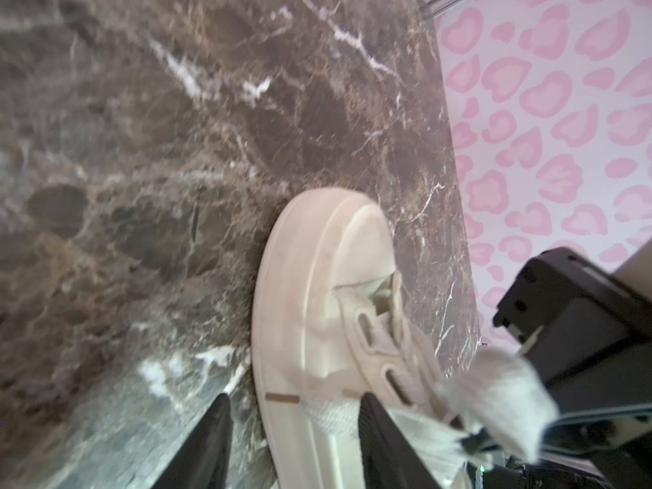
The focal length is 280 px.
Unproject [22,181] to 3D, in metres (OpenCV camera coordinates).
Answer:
(-0.095, -0.019, 0.079)

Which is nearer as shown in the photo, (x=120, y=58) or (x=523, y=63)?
(x=120, y=58)

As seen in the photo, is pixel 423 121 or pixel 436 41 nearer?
pixel 423 121

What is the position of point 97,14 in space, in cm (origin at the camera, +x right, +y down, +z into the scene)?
(-8.8, -8.3, 10.0)

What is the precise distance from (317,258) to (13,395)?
0.116m

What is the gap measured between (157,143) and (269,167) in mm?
66

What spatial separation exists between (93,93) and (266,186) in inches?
3.48

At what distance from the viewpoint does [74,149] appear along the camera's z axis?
0.296ft

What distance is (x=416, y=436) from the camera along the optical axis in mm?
122

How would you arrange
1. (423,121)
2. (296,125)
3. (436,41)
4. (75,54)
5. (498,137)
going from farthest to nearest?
1. (498,137)
2. (436,41)
3. (423,121)
4. (296,125)
5. (75,54)

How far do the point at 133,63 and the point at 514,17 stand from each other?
2.306 ft

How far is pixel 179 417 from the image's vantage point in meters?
0.113

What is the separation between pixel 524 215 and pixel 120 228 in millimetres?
744

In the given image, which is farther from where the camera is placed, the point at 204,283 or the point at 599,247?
the point at 599,247

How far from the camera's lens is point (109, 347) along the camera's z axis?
0.310 feet

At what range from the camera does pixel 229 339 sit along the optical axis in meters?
0.136

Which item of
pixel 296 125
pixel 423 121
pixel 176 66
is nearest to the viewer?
pixel 176 66

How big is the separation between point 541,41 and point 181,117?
27.24 inches

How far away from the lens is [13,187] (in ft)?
0.252

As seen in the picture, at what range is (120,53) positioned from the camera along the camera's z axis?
0.347 feet

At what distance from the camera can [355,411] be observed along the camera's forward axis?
4.61 inches

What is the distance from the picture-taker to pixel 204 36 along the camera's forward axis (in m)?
0.139

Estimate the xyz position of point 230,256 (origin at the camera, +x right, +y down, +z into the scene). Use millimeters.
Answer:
(-49, 6, 141)
